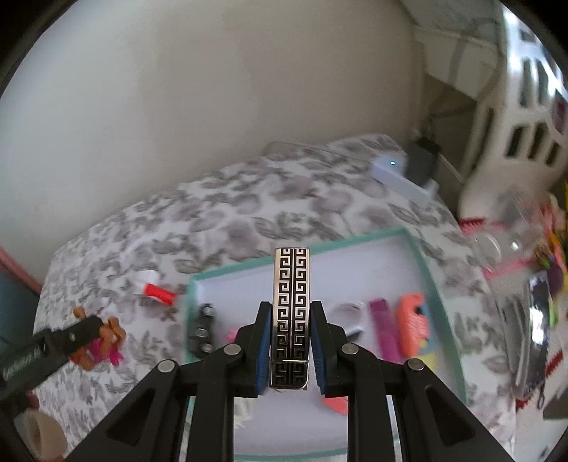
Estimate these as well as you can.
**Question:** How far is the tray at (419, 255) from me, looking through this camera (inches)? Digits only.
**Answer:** 9.1

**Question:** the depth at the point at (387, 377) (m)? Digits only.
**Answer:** 0.064

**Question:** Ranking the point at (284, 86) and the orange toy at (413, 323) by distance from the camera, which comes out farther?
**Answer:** point at (284, 86)

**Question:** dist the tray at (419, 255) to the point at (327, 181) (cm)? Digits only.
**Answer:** 20.4

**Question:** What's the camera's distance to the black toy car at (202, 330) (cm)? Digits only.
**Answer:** 22.6

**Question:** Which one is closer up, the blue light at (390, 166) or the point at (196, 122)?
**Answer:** blue light at (390, 166)

